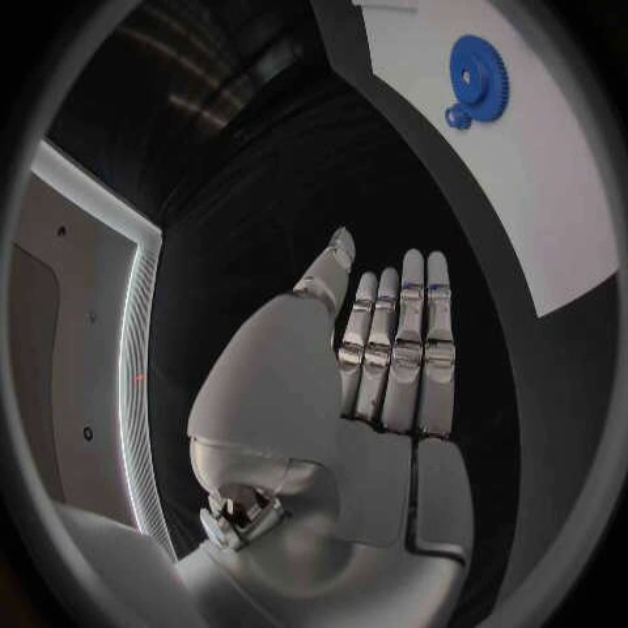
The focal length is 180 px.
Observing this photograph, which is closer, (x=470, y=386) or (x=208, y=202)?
(x=470, y=386)

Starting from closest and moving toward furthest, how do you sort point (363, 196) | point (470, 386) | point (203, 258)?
point (470, 386)
point (363, 196)
point (203, 258)

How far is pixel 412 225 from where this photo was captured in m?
0.601

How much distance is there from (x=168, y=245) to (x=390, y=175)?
67.30 inches

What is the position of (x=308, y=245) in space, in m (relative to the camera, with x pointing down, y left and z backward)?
(-0.243, 0.040, -0.749)

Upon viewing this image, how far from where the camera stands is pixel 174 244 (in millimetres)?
1144

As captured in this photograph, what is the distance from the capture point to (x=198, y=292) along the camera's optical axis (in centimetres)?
95.7

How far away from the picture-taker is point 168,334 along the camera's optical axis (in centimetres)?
103.7

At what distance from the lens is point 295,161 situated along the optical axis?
0.833 meters

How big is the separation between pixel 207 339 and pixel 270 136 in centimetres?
109.3

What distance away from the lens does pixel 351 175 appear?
2.370ft

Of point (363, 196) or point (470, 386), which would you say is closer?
point (470, 386)

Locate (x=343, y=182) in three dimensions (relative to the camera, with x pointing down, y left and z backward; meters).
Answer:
(-0.491, -0.120, -0.731)

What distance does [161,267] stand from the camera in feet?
3.892

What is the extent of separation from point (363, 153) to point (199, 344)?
47.55 inches

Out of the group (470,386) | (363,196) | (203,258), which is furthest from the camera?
(203,258)

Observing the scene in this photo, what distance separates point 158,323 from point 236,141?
4.122 ft

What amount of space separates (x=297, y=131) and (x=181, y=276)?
1103 mm

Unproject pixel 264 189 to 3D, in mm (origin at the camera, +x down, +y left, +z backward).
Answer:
(-563, 291, -874)

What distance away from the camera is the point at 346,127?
76.1 cm

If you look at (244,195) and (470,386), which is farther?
(244,195)

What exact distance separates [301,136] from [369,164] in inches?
17.90

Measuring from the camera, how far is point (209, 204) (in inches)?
40.55
